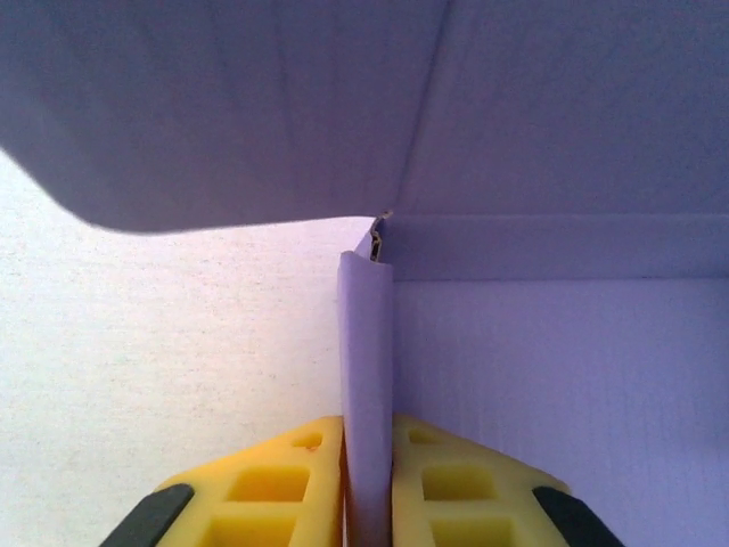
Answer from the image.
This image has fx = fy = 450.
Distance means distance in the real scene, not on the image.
The spot at (119, 313) lies at a distance from the spot at (224, 460) of about 5 cm.
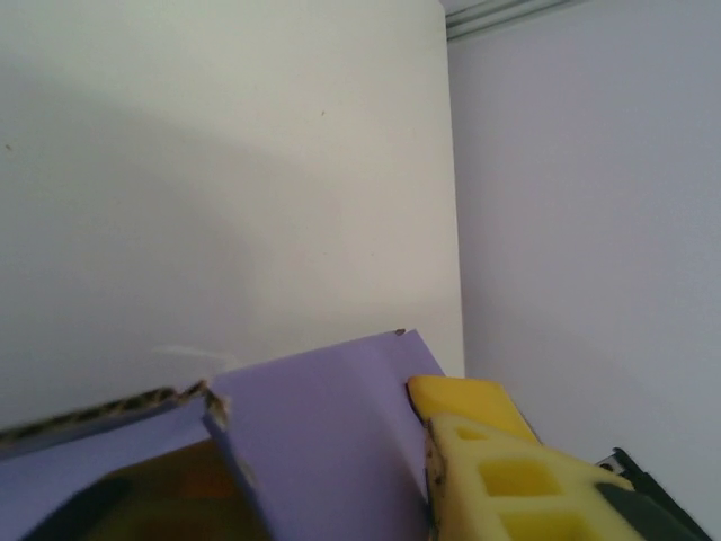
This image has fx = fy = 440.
The spot at (285, 490) lies at a distance from the spot at (461, 82) of about 76 cm.
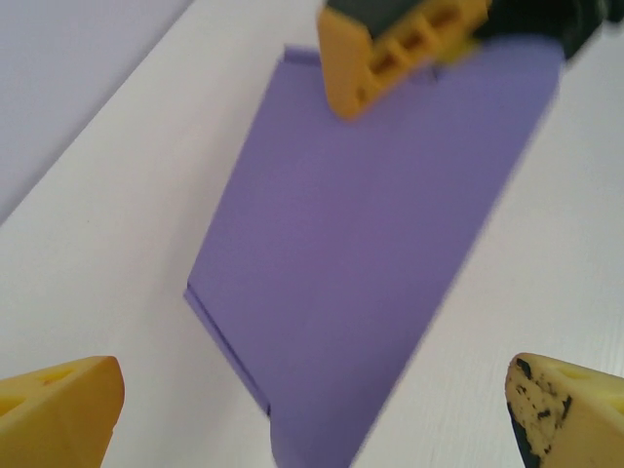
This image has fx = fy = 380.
The spot at (117, 292) lies at a distance from the spot at (557, 363) of about 37 cm.
